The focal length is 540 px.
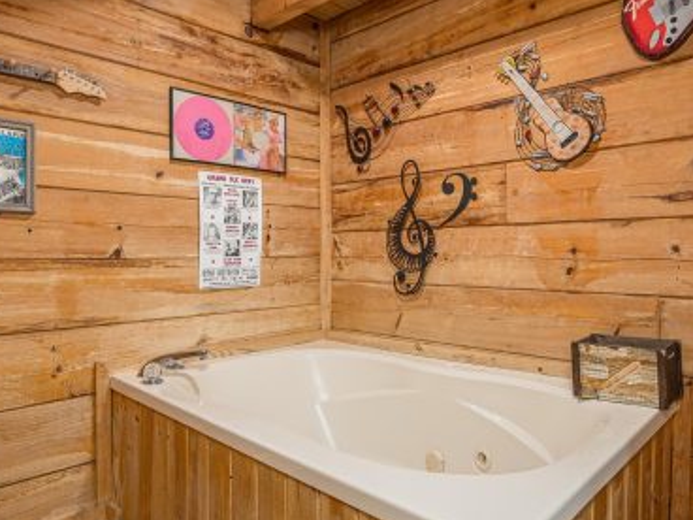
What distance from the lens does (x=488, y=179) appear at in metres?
2.11

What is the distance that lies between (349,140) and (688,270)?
5.26ft

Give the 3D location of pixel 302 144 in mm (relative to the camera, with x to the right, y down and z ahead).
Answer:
(-212, -573, 2687)

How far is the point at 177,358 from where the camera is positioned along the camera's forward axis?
211cm

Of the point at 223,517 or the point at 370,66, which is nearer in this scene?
the point at 223,517

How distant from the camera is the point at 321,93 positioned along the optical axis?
2767 millimetres

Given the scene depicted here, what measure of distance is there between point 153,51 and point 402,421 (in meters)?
1.75

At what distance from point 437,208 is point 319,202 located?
0.70 metres

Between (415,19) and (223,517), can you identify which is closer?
(223,517)

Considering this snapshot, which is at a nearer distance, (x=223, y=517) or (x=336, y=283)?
(x=223, y=517)

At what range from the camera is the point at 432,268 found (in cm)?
231

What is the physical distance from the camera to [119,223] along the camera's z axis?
2087 mm

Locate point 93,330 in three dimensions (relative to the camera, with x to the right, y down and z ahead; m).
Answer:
(-0.92, 0.26, 2.03)

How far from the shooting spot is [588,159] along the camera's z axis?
1838 millimetres

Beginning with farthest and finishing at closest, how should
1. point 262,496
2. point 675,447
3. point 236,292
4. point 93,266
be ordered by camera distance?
point 236,292 → point 93,266 → point 675,447 → point 262,496

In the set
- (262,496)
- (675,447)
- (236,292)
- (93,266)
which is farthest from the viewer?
(236,292)

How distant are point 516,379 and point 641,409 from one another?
441mm

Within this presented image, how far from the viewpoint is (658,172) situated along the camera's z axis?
1.68 meters

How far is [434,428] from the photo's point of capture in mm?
1977

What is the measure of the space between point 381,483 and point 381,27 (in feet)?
6.90

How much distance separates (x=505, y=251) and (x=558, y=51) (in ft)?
2.46

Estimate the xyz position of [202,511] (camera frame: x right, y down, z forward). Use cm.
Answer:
(-40, 71, 154)

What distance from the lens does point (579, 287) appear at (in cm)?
186
